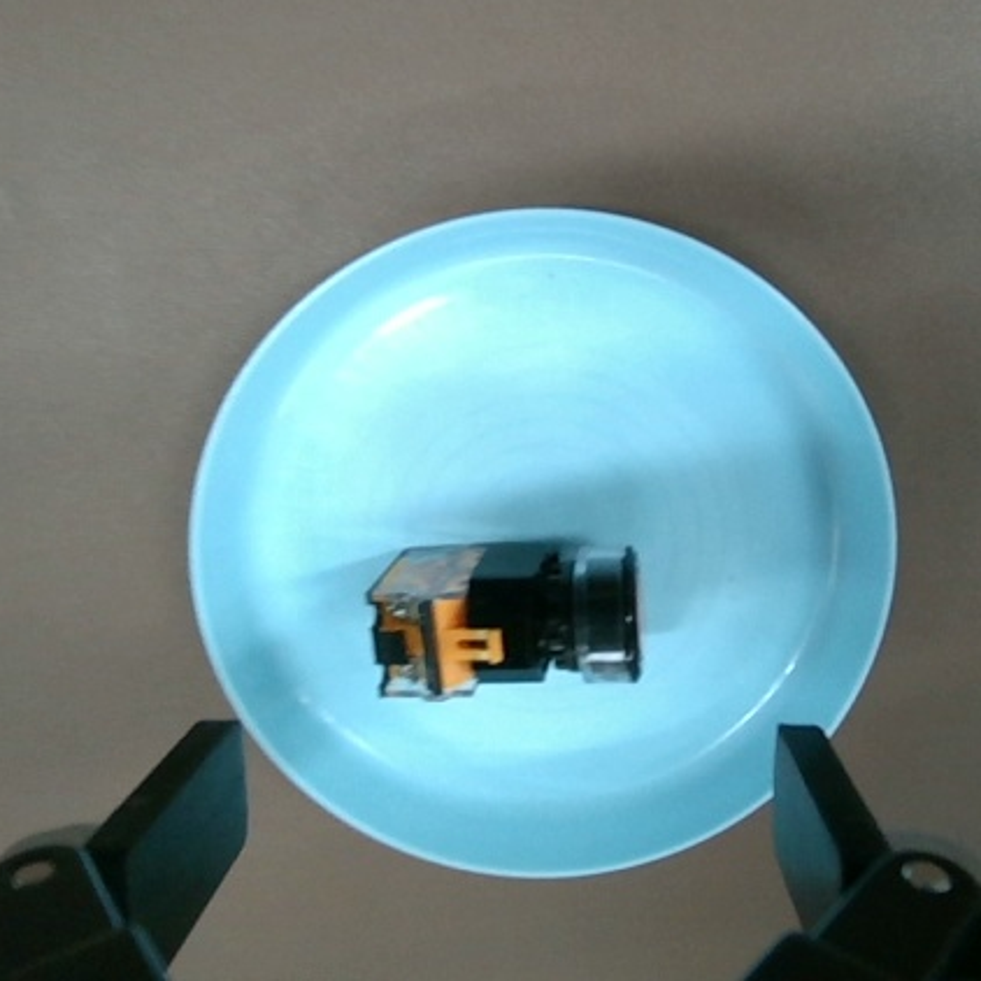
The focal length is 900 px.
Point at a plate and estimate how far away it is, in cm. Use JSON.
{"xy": [510, 328], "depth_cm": 23.6}
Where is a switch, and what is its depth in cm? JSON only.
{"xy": [505, 621], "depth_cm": 21.8}
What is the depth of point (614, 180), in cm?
23.6
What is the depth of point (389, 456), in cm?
24.4
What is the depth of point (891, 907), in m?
0.099
